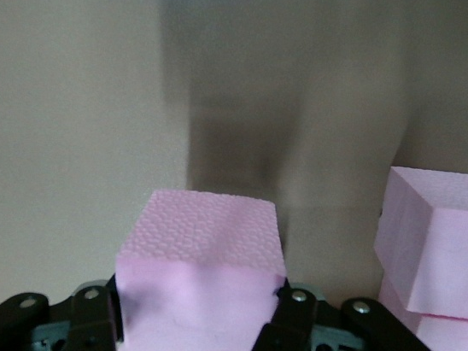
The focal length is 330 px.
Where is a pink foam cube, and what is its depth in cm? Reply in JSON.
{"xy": [441, 333], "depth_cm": 18.1}
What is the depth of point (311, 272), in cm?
23.7
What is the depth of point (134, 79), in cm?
20.2
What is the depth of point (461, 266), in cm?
16.5
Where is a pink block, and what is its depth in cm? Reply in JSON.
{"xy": [200, 265], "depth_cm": 11.4}
